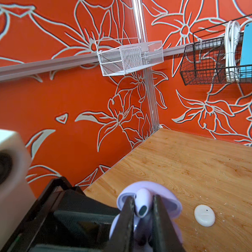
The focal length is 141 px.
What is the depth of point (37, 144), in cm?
46.1
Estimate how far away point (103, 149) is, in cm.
65.1
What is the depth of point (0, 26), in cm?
37.2
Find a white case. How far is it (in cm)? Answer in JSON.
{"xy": [204, 215], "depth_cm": 35.7}
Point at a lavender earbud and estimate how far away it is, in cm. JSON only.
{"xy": [143, 199], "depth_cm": 8.8}
